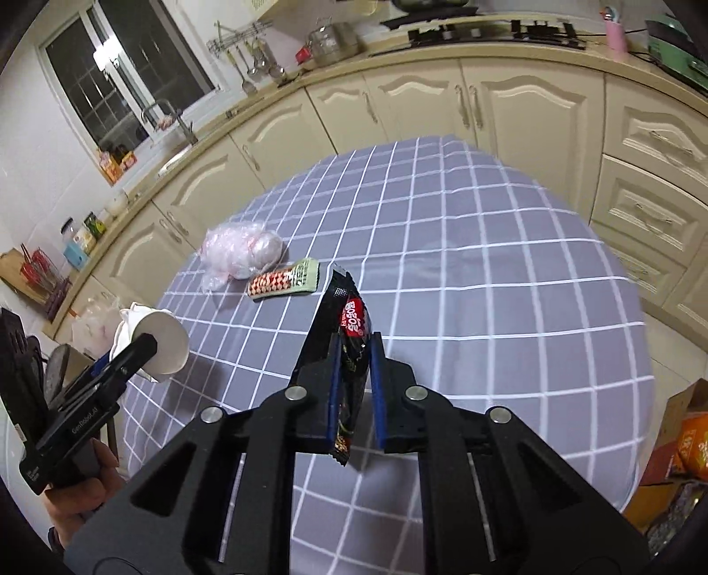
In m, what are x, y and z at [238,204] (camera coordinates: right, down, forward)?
(-0.522, -0.311, 1.115)

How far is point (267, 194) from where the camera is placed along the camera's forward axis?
16.32 inches

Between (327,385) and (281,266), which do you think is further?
(281,266)

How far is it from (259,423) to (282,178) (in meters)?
1.285

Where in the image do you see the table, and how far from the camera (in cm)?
(509, 310), 15.7 cm

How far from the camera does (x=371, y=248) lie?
243mm

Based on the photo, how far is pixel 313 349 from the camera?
0.119 metres

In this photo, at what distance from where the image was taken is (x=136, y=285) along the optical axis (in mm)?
906

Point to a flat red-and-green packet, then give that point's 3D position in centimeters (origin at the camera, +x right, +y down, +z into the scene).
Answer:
(283, 280), at (-6.6, 0.6, 24.7)

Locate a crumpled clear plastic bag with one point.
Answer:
[241, 257]

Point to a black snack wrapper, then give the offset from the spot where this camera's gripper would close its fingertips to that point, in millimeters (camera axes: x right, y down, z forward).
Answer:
[352, 345], offset (-2, -6, -15)

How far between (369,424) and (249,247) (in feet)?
0.648

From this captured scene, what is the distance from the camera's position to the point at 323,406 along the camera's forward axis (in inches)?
3.12

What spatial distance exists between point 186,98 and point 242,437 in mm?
1908

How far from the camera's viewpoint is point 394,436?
6.7 centimetres

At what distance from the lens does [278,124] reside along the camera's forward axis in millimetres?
1076

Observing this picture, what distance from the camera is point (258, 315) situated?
0.246 metres

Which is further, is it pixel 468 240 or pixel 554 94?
pixel 554 94

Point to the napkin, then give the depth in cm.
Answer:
(162, 343), 16.8 cm

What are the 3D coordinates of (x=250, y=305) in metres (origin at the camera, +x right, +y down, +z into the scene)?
(-0.106, 0.032, 0.260)

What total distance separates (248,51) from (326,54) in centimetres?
57.6

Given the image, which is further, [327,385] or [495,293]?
[495,293]
